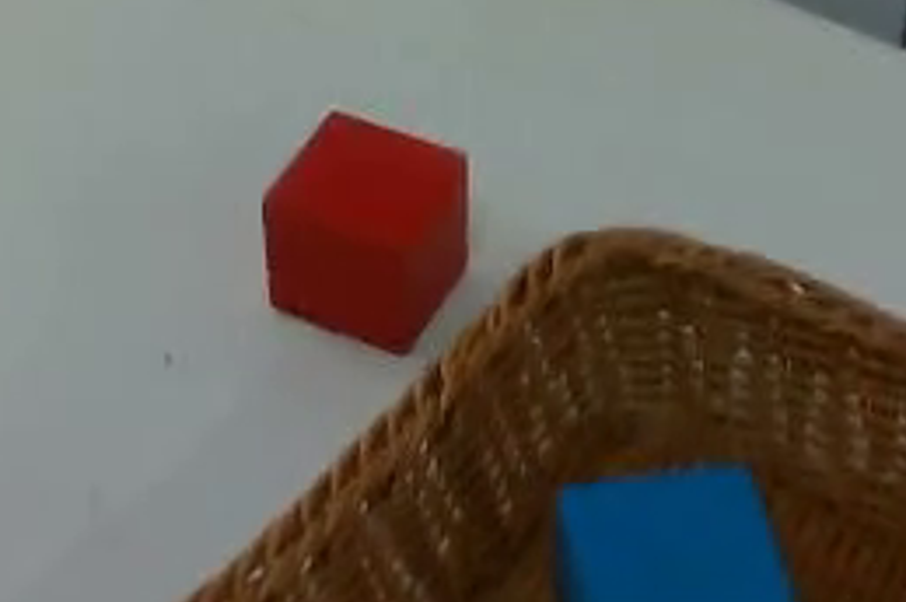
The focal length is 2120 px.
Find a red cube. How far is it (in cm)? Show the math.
Pixel: (369, 201)
Edges: (333, 327), (397, 135)
Apparent size = sqrt((397 - 333)^2 + (327 - 135)^2) = 202 px
Actual size: about 6.4 cm
Distance = focal length * actual size / apparent size = 2120 * 6.4 / 202 = 67.2 cm
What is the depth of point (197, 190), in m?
0.72
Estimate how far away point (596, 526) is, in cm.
52.8
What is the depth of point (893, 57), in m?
0.77
